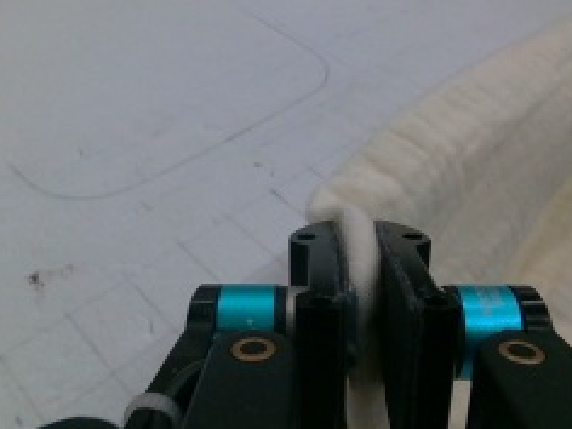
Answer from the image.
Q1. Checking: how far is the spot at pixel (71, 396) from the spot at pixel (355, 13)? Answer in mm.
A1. Roughly 243 millimetres.

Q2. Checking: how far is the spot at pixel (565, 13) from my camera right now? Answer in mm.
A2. I'd estimate 317 millimetres.

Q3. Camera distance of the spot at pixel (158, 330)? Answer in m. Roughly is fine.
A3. About 0.15 metres from the camera.

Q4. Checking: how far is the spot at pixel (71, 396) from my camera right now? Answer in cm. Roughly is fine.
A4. Approximately 13 centimetres.

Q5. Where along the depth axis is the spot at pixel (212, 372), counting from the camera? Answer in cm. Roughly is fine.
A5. It's roughly 6 centimetres from the lens.

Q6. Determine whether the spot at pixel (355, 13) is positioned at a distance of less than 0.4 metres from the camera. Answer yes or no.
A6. yes

